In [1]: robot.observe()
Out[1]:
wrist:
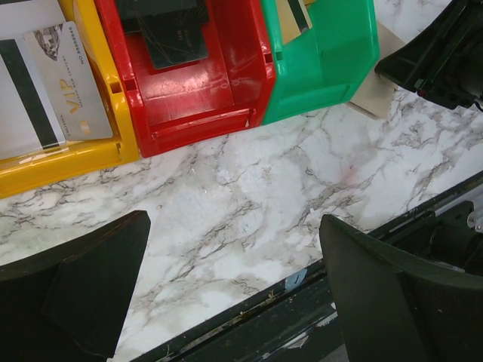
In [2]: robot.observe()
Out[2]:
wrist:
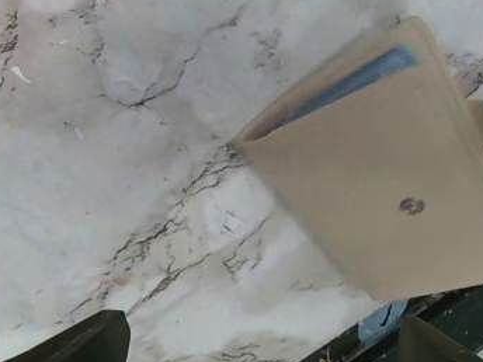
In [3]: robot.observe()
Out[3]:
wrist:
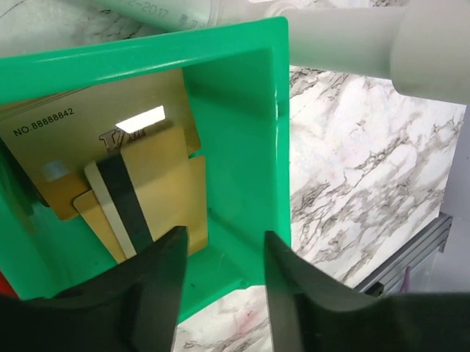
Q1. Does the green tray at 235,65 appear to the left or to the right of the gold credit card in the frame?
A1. right

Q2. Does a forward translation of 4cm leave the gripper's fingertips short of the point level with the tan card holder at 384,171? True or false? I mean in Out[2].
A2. true

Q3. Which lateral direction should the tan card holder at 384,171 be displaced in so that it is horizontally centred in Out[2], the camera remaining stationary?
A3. left

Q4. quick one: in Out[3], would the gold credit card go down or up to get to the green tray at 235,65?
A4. up

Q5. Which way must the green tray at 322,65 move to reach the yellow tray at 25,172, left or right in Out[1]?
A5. left

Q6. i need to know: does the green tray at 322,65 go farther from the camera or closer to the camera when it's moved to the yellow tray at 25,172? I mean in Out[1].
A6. closer

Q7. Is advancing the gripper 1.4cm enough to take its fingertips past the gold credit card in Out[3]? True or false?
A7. false

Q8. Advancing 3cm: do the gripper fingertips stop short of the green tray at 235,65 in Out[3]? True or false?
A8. true

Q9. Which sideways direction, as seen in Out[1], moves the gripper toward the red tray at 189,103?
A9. left

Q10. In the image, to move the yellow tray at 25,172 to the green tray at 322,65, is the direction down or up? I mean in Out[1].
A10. up

